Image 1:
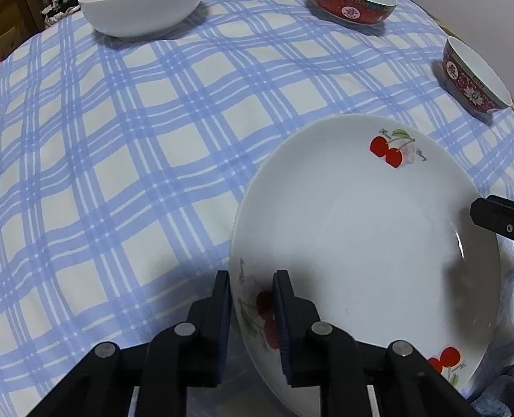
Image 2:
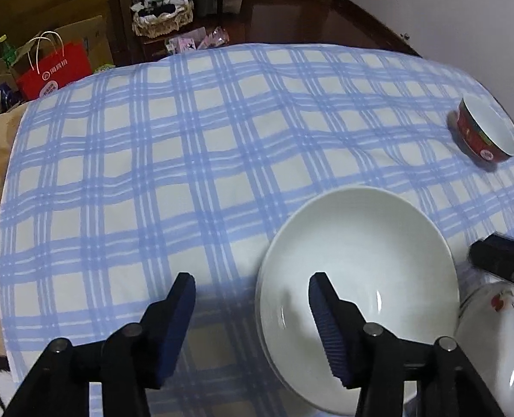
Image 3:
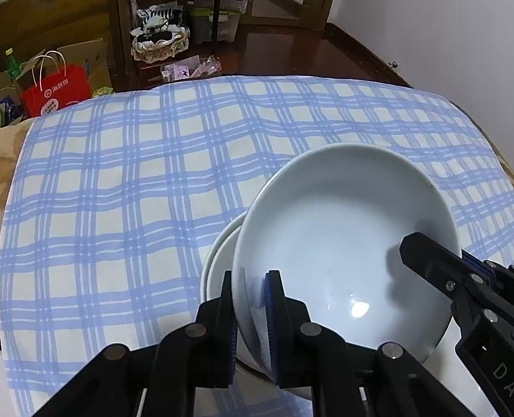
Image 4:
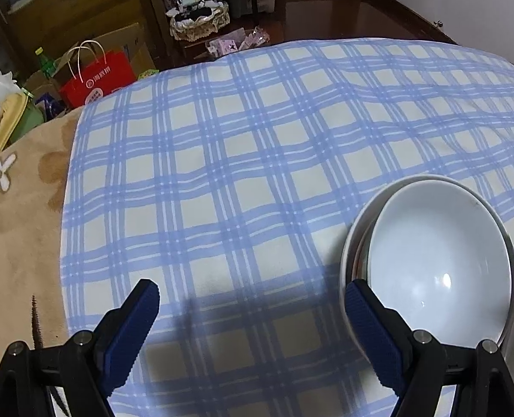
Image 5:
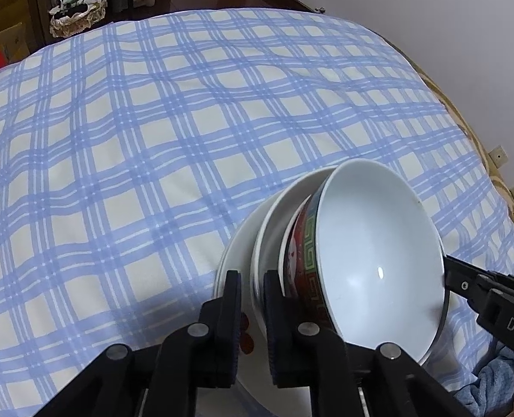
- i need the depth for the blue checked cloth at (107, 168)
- 19.6 cm
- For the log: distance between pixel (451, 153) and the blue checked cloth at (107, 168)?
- 46.4 cm
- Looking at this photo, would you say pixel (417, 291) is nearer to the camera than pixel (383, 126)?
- yep
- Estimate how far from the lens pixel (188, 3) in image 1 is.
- 18.6 cm
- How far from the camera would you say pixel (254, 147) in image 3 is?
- 28.9 cm
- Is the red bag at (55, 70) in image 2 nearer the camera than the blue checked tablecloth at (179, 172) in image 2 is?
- nope
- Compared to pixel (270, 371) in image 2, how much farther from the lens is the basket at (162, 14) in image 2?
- 63.4 cm
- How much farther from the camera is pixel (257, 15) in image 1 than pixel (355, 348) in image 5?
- 15.9 cm
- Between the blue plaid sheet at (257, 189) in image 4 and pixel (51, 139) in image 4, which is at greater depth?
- pixel (51, 139) in image 4
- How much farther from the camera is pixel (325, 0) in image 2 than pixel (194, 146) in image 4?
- 131.4 cm
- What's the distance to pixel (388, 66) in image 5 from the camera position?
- 39.0 cm
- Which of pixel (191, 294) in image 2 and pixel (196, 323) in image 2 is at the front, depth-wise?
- pixel (191, 294) in image 2
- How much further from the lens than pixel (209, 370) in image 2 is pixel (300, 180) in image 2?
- 6.9 cm
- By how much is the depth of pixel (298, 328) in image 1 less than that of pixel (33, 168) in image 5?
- 10.1 cm
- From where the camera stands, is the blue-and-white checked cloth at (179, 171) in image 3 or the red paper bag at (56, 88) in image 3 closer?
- the blue-and-white checked cloth
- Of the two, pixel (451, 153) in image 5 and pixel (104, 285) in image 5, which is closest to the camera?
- pixel (104, 285) in image 5
